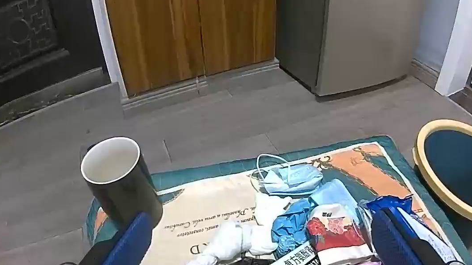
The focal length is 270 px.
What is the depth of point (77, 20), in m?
1.021
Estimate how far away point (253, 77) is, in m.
1.096
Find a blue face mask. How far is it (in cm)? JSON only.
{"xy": [300, 179], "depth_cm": 38.9}
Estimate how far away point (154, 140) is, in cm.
84.6
